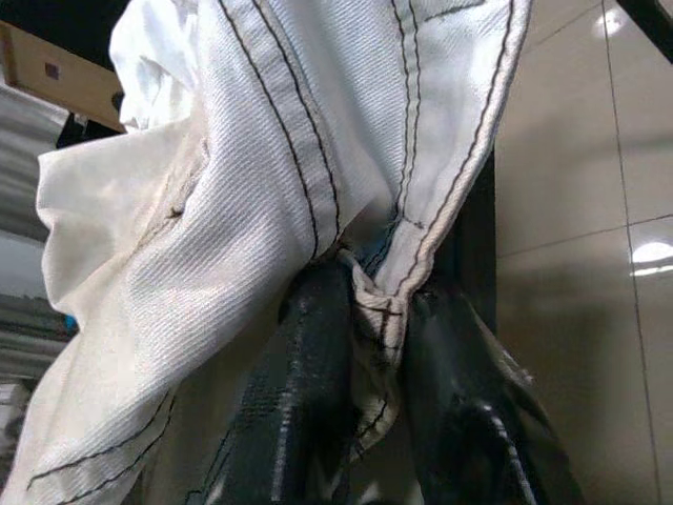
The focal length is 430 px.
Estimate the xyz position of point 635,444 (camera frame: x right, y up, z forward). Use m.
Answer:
(0.454, -0.297, 0.663)

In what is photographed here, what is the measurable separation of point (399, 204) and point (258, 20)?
43 millimetres

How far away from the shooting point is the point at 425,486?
6.9 centimetres

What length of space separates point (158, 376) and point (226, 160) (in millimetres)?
40

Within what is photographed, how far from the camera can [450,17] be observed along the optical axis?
2.94 inches

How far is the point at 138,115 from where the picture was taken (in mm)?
334

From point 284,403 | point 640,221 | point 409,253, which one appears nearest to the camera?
point 284,403

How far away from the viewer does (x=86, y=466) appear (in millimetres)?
79

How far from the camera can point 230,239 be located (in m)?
0.075

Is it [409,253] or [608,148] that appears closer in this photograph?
[409,253]

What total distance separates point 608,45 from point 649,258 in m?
0.462

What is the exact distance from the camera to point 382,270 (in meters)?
0.085

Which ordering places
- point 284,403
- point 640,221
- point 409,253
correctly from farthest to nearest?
1. point 640,221
2. point 409,253
3. point 284,403

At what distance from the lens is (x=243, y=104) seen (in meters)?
0.073

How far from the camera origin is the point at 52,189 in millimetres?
260

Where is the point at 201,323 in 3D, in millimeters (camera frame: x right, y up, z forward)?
(-25, -12, 75)

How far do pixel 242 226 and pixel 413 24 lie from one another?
0.050m

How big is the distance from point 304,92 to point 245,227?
2.7cm

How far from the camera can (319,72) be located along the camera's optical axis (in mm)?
79

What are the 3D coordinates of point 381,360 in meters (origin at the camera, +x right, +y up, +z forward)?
(0.007, -0.020, 0.078)

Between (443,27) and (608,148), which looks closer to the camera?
(443,27)

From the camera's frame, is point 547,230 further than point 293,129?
Yes
